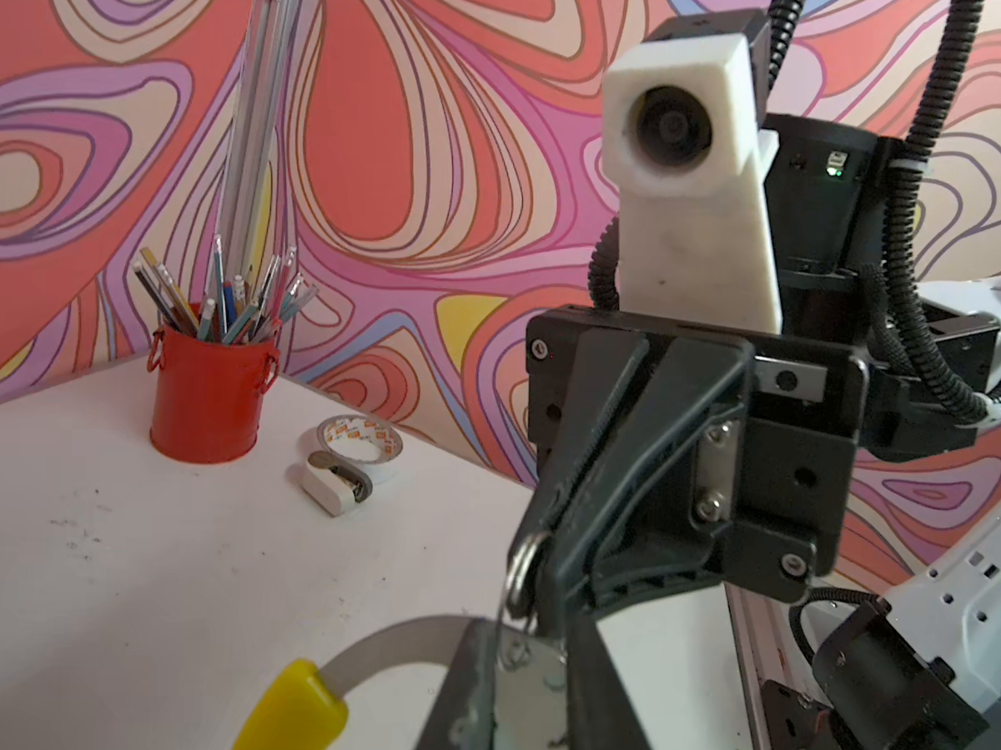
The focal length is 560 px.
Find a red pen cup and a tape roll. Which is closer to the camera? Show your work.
Red pen cup: pixel (212, 389), depth ≈ 49.8 cm
Tape roll: pixel (362, 441), depth ≈ 62.5 cm
Comparison: 49.8 < 62.5
Closer: red pen cup
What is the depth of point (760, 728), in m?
0.460
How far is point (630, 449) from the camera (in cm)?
12.9
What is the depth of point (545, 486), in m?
0.123
